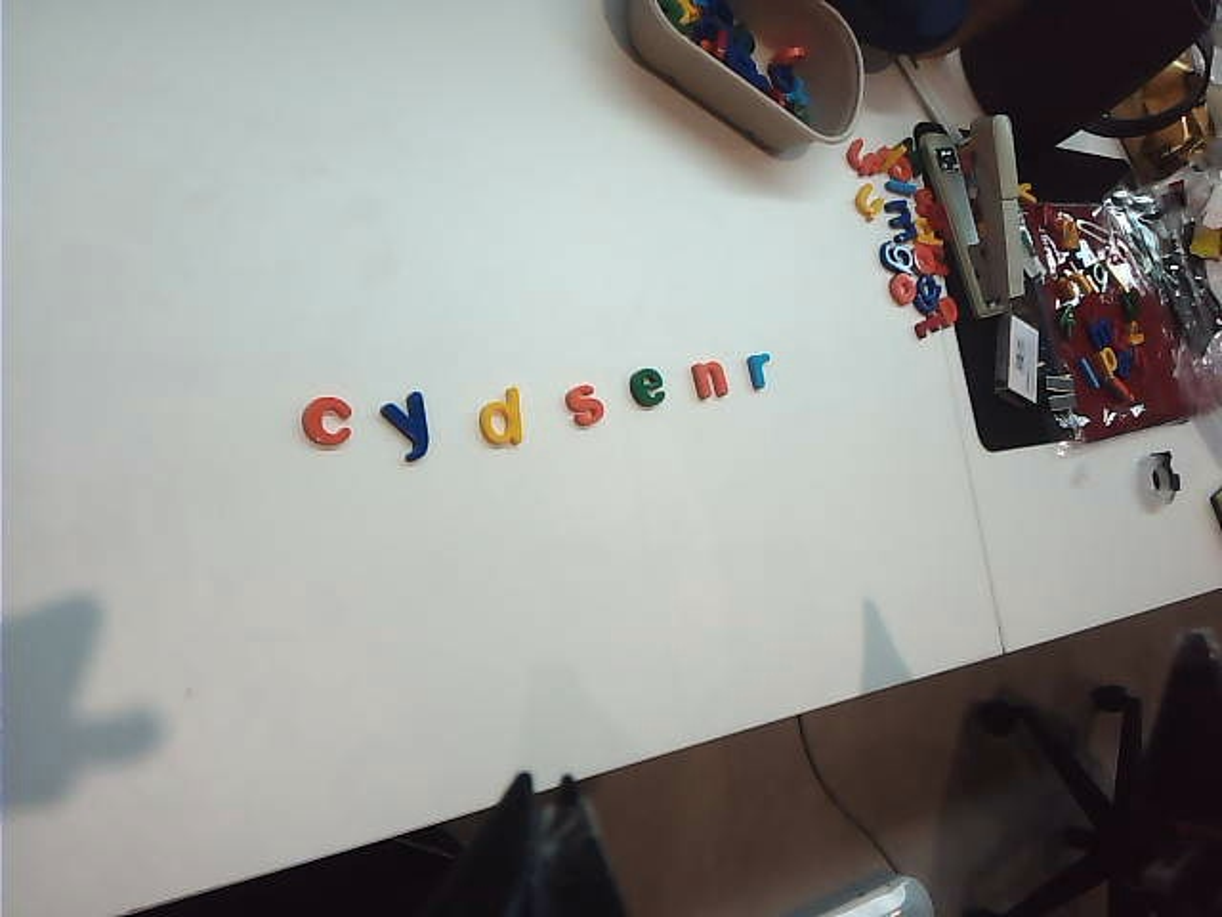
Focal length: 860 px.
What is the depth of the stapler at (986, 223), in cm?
71.5
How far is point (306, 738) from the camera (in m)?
0.401
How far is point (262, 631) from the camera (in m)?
0.399
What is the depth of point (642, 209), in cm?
56.4
